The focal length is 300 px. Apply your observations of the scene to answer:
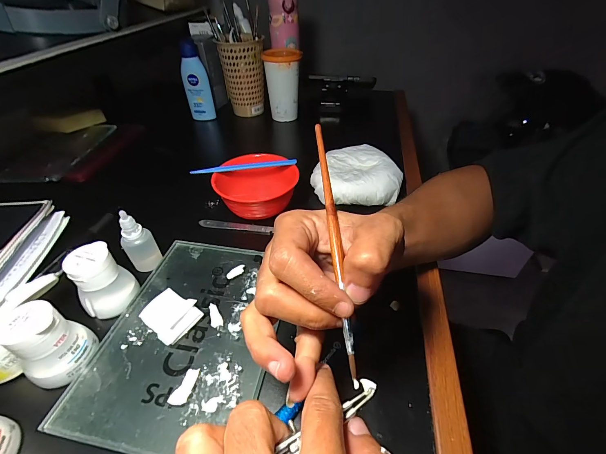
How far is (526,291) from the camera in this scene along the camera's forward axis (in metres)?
1.244

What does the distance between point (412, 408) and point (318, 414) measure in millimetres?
130

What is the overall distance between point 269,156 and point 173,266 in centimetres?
19.1

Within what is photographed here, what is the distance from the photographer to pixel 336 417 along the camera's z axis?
141 millimetres

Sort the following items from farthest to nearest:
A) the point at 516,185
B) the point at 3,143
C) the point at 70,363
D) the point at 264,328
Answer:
the point at 3,143, the point at 516,185, the point at 70,363, the point at 264,328

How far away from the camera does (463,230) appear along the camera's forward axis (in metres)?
0.306

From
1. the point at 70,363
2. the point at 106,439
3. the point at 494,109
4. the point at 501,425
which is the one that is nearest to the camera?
the point at 106,439

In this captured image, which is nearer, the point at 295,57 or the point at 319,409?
the point at 319,409

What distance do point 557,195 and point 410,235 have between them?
5.45 inches

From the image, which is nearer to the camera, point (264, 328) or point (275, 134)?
point (264, 328)

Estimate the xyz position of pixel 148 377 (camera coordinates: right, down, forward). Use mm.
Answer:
(-127, 124, 247)

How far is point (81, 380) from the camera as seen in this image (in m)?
0.246

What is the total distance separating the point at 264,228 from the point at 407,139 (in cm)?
45.1

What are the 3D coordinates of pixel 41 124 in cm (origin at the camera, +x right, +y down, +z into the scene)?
(-48.8, -19.1, 55.9)

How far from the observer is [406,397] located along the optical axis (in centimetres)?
23.6

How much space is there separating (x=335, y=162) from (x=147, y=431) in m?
0.366

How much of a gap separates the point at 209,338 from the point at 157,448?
8.3cm

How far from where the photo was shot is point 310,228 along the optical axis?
0.195 metres

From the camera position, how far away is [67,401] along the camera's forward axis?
0.772 feet

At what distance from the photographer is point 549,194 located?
0.914 feet

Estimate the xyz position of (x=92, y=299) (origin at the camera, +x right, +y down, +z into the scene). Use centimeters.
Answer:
(-20.1, 6.9, 28.5)

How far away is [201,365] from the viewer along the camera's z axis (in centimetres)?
25.0

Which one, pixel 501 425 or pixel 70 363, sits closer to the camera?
pixel 70 363
